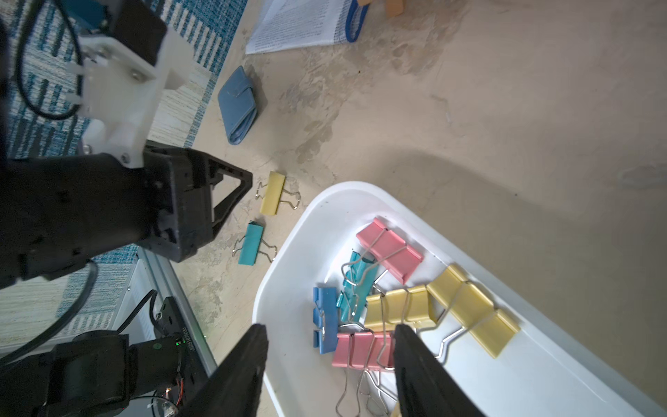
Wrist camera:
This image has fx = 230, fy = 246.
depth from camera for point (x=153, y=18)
Close to 13.7 cm.
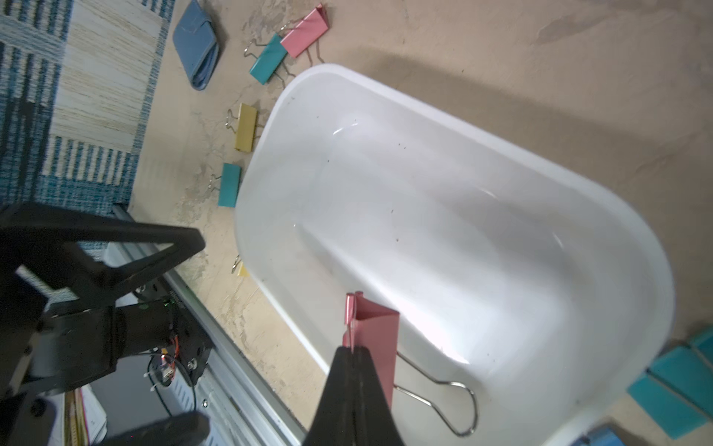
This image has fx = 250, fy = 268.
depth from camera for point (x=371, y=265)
Close to 22.1 cm.
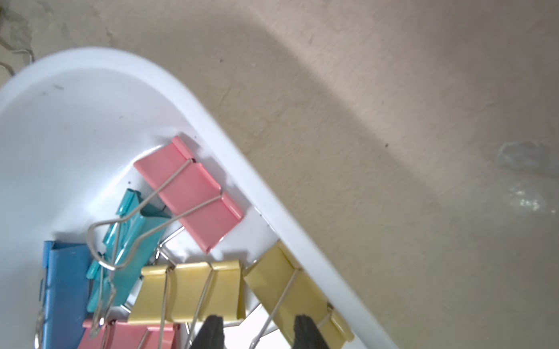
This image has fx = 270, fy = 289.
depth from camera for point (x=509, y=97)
Close to 13.0 cm.
